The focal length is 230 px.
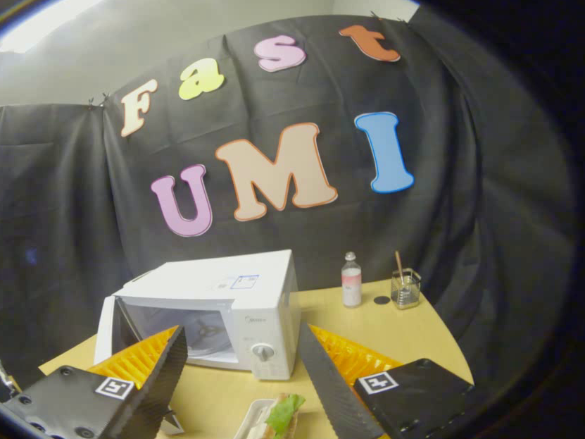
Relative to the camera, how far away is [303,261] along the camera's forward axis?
0.784 metres

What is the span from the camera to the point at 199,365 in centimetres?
42.5

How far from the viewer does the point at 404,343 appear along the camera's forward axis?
1.377 ft

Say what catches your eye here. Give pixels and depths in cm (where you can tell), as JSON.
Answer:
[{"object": "white microwave", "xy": [274, 306], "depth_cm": 32.4}, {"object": "small bottle", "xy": [351, 280], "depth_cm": 64.1}, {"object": "small white tray", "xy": [246, 426]}, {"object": "stick", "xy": [399, 265], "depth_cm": 64.4}]

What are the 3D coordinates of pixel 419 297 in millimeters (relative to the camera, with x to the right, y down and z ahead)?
(386, 239, 558)

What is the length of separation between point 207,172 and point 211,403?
79.9 centimetres

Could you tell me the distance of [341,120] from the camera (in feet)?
2.196

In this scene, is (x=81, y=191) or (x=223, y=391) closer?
(x=223, y=391)

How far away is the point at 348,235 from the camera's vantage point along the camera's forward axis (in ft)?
2.428

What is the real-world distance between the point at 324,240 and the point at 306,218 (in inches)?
4.09

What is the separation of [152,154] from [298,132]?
61.1cm

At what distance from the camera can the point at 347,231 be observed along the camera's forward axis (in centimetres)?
73.9

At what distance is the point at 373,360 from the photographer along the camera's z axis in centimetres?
9.2

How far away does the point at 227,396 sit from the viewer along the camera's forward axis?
0.320 m

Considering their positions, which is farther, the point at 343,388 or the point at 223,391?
the point at 223,391

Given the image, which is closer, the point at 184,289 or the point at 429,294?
the point at 184,289

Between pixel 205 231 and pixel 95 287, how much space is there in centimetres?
67.5

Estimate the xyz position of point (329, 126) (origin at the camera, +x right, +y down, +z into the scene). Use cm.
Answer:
(13.2, -33.8, 67.8)
